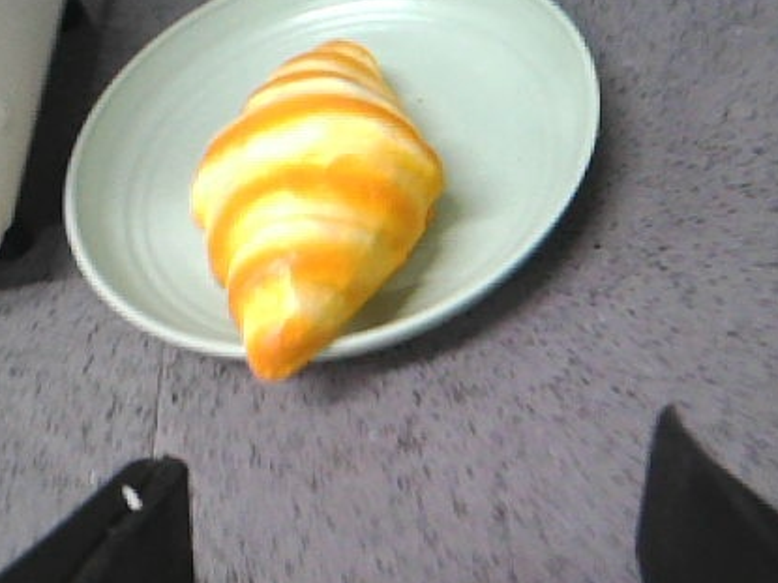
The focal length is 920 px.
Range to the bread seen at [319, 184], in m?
0.274
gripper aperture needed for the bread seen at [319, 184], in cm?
7.8
